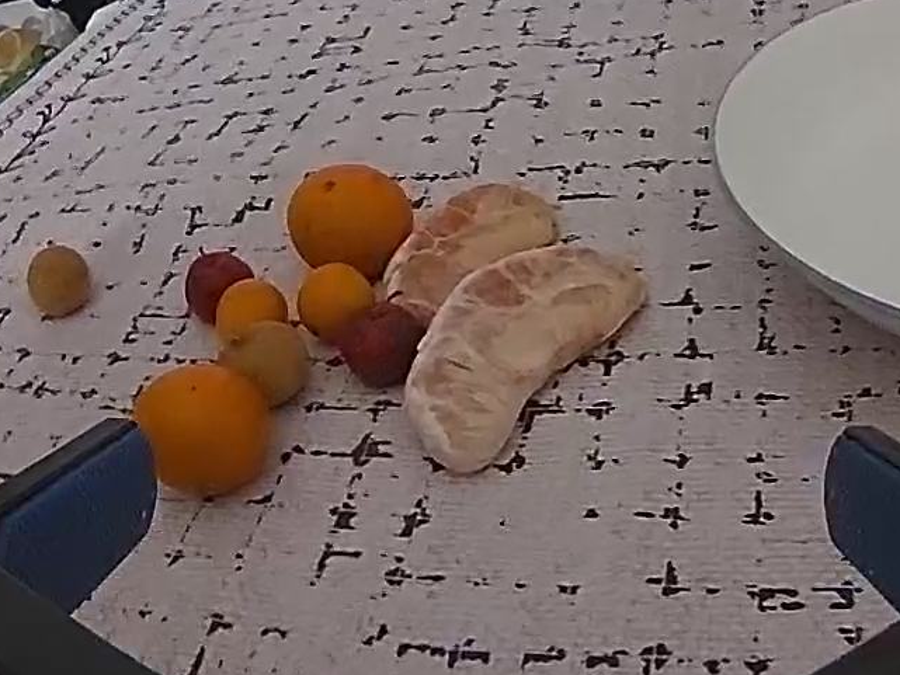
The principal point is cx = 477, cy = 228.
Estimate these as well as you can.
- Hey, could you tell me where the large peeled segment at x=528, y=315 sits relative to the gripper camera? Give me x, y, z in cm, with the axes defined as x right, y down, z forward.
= (1.1, 3.8, 30.0)
